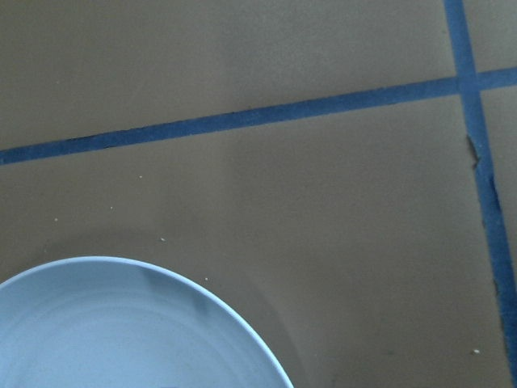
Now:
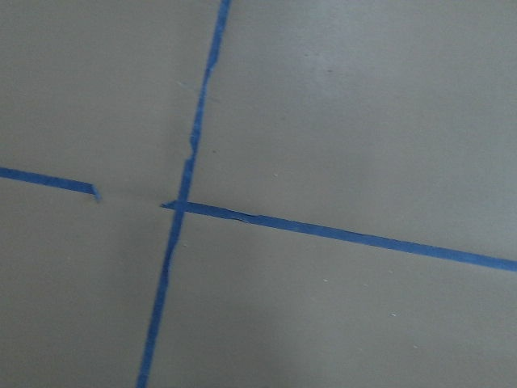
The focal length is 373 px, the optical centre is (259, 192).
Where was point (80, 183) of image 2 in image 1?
out of view
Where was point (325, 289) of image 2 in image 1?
[47, 235]
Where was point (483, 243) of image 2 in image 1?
[258, 92]
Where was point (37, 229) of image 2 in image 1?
out of view
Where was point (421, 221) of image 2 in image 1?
[159, 92]
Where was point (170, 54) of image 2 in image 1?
out of view
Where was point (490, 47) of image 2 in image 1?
out of view
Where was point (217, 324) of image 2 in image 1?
out of view
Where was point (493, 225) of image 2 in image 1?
[266, 60]
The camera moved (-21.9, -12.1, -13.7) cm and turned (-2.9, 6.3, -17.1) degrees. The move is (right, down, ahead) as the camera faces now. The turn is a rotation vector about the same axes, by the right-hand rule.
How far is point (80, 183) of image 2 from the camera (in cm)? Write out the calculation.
Same point in image 1: out of view, so can't triangulate
Depth by eye ~ 36.4 cm
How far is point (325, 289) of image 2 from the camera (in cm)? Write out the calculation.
Same point in image 1: (47, 235)
Lens distortion: small
Without the rotation = (47, 235) rotated by (2.9, -6.3, 17.1) degrees = (-11, 143)
Disparity in x = -11 - 325 = -336 px
Pixels from centre = -11 - 259 = -270 px
Depth = (focal length * move right - pixels from centre * move ahead) / disparity = (373 * (-21.9) - (-270) * (-13.7)) / (-336) = (-8168.7 - 3699) / (-336) = -11867.7 / (-336) = 35.3 cm
